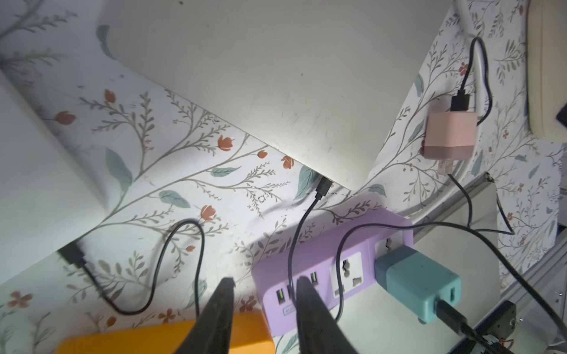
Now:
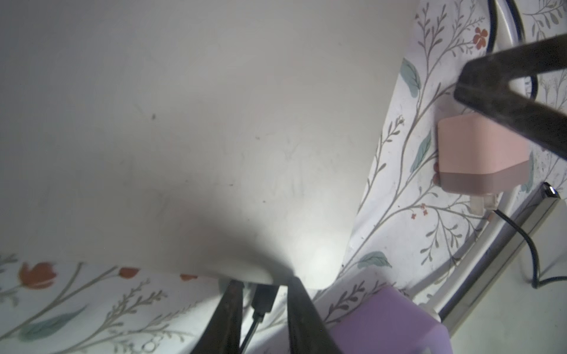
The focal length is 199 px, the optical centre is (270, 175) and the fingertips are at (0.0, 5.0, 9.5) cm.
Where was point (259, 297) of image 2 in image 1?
[322, 183]
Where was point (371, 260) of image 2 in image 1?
[376, 189]
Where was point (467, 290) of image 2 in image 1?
[425, 225]
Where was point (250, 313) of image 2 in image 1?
[314, 194]
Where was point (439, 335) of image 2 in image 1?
[408, 232]
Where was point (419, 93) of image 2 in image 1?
[421, 95]
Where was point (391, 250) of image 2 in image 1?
[388, 186]
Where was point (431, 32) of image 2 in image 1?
[435, 59]
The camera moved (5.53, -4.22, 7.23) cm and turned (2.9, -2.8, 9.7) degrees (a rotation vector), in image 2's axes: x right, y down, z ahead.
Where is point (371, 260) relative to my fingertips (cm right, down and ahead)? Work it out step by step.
Match in image 1: (376, 189)
Lens distortion: small
Without the rotation = (376, 189) rotated by (-2.9, 2.8, -9.7) degrees = (391, 180)
Disparity in y = 180 − 260 = -80 px
Pixels from centre = 180 − 175 = 5 px
Depth = (focal length × move down − pixels from centre × move ahead) / disparity = (199 × (-4.22) − 5 × 7.23) / (-80) = (-839.78 − 36.15) / (-80) = -875.93 / (-80) = 10.9 cm
Right of the camera ≈ 5.5 cm
Down from the camera ≈ 4.4 cm
Offset = (right, down, depth) − fingertips = (5.5, 4.4, 10.9) − (0.0, 5.0, 9.5) = (5.5, -0.6, 1.4) cm
If I closed now, would that point be between the fingertips? no
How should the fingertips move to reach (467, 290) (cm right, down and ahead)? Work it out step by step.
Match in image 1: (425, 225)
Lens distortion: small
Without the rotation = (425, 225) rotated by (-2.9, 2.8, -9.7) degrees = (451, 209)
Disparity in y = 209 − 290 = -81 px
Pixels from centre = 209 − 175 = 34 px
Depth = (focal length × move down − pixels from centre × move ahead) / disparity = (199 × (-4.22) − 34 × 7.23) / (-81) = (-839.78 − 245.82) / (-81) = -1085.6 / (-81) = 13.4 cm
Right of the camera ≈ 13.3 cm
Down from the camera ≈ 7.3 cm
Offset = (right, down, depth) − fingertips = (13.3, 7.3, 13.4) − (0.0, 5.0, 9.5) = (13.3, 2.3, 3.9) cm
If I closed now, would that point be between the fingertips? no
